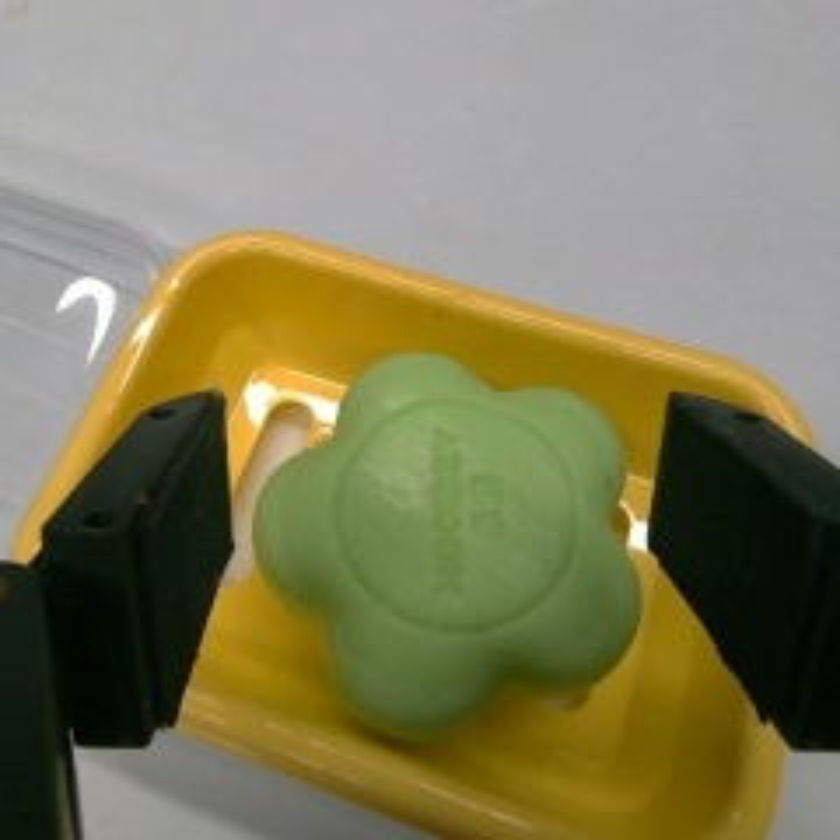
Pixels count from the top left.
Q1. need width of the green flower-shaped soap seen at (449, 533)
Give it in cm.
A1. 5.9 cm.

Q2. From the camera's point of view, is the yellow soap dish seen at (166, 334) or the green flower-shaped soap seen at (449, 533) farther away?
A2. The yellow soap dish.

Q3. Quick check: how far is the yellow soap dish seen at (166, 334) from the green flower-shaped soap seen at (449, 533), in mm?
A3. 71 mm.

